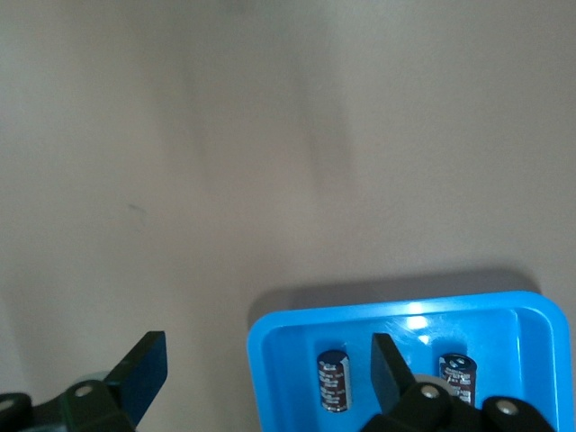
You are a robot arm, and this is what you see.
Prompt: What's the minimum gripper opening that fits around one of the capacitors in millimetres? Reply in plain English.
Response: About 27 mm.

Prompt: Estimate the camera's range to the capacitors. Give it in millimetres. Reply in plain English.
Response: About 306 mm from the camera.

